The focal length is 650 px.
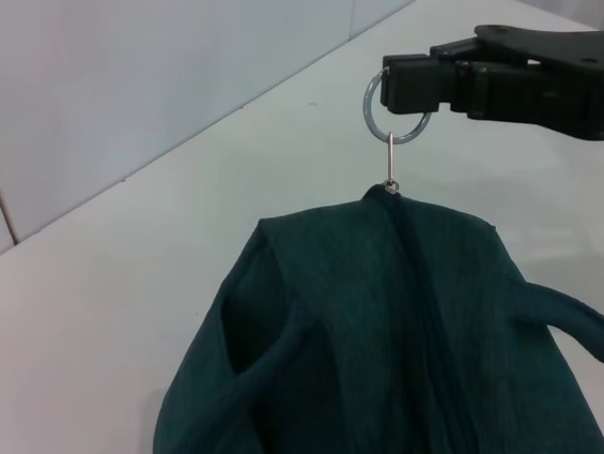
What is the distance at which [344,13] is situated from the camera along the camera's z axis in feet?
2.078

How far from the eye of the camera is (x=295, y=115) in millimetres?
579

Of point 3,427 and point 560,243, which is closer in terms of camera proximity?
point 3,427

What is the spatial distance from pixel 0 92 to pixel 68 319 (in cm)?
14.2

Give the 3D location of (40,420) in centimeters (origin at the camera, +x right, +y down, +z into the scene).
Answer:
(-14.4, 10.6, 36.3)

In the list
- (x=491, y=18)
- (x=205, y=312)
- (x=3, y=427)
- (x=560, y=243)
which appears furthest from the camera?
(x=491, y=18)

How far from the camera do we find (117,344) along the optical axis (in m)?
0.400

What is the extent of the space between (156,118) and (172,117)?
1.7 cm

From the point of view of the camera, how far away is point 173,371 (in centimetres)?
39.0

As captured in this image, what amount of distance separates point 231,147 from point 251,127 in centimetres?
3.2

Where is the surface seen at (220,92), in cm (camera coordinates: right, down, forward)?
(-6.7, -11.2, 54.1)

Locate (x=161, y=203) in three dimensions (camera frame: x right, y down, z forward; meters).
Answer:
(-0.105, -0.017, 0.489)

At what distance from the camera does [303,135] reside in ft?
1.834

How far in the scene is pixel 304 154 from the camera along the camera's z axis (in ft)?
1.778

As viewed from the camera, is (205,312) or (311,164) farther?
(311,164)

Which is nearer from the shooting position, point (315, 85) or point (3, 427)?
point (3, 427)

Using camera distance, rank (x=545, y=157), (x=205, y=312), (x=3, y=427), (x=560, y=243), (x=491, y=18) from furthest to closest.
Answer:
1. (x=491, y=18)
2. (x=545, y=157)
3. (x=560, y=243)
4. (x=205, y=312)
5. (x=3, y=427)

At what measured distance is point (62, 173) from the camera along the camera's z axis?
44.9 centimetres

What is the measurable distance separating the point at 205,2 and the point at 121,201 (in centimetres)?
15.8

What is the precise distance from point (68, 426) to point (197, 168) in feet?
0.739

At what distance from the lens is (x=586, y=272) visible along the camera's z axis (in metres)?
0.468

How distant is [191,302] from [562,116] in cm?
25.0

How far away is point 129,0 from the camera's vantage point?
16.49 inches
